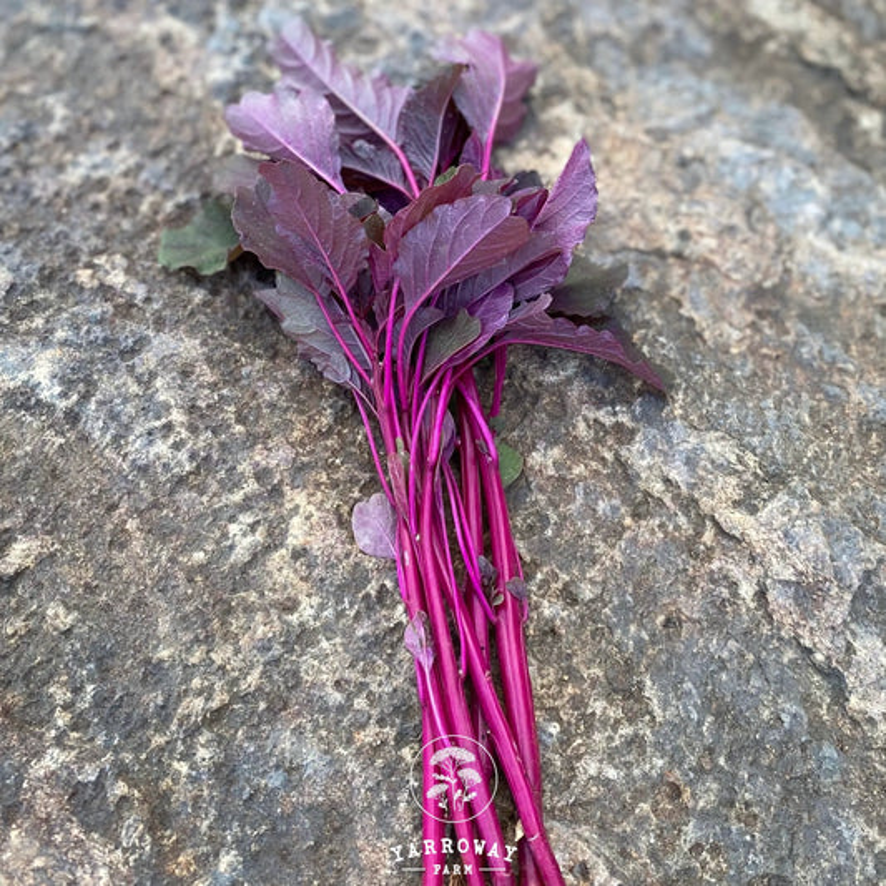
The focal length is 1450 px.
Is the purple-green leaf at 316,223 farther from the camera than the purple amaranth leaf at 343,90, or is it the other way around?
The purple amaranth leaf
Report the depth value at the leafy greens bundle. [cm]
About 59.8 centimeters
